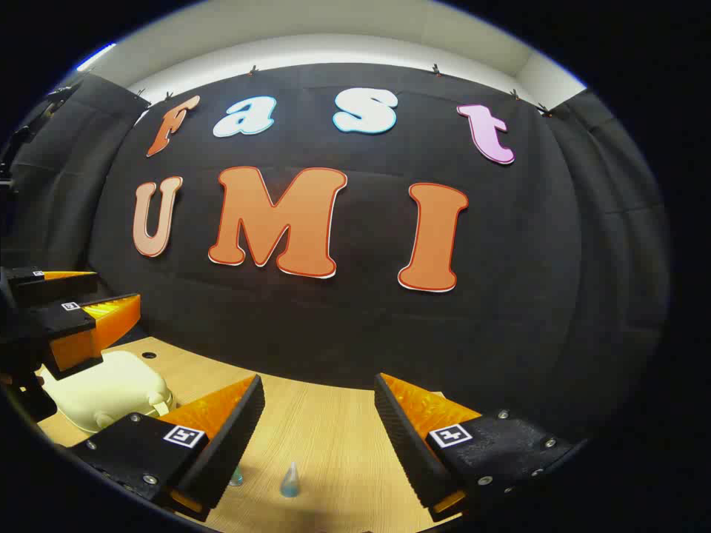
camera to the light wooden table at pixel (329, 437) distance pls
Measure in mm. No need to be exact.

415

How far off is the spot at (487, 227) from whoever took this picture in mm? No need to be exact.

583

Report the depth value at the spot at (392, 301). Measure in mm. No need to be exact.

597

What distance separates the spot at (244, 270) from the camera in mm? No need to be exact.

597

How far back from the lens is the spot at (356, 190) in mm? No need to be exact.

582

